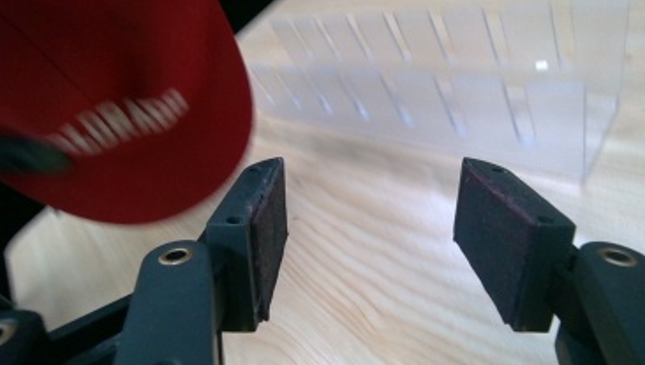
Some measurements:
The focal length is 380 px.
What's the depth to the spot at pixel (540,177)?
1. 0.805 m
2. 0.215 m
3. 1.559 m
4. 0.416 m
2. 0.215 m

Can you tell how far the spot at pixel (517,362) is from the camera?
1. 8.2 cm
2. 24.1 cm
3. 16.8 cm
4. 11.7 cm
3. 16.8 cm

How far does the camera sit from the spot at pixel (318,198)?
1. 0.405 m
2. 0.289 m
2. 0.289 m

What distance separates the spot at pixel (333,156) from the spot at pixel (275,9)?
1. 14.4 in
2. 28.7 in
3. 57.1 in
1. 14.4 in

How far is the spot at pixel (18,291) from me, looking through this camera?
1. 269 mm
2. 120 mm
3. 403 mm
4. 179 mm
3. 403 mm

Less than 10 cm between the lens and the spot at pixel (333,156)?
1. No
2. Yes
1. No

